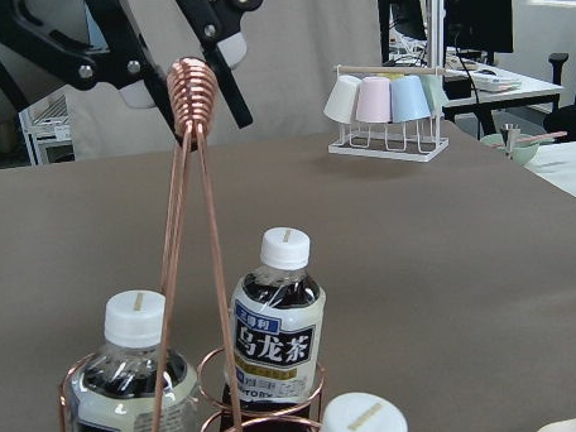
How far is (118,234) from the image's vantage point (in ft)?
3.13

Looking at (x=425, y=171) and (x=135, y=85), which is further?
(x=425, y=171)

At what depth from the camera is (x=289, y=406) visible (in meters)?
0.39

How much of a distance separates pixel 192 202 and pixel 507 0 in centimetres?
149.3

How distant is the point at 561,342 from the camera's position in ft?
1.95

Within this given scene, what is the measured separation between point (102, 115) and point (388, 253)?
138.5cm

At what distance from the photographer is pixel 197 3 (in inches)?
9.01

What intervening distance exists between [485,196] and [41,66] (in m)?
0.85

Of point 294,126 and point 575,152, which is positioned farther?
point 294,126

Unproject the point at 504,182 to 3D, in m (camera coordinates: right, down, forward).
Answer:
(0.379, -0.059, 1.021)

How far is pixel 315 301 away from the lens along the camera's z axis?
381 millimetres

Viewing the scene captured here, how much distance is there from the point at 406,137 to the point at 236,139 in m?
0.84

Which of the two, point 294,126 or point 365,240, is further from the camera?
point 294,126

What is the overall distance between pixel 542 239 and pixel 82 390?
2.262 ft

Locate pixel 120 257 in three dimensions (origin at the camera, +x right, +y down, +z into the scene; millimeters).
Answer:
(-249, 61, 871)

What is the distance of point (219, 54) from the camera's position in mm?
239

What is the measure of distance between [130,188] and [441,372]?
0.78m

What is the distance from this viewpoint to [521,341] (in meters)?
0.60

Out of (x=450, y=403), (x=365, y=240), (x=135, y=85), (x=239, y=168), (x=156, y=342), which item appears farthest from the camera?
(x=239, y=168)

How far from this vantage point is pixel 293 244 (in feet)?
1.20

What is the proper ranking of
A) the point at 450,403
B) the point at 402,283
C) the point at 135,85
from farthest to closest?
the point at 402,283 > the point at 450,403 > the point at 135,85

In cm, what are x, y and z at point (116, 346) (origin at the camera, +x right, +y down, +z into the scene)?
(-8.3, 6.4, 28.7)

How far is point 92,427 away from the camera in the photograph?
0.29 meters
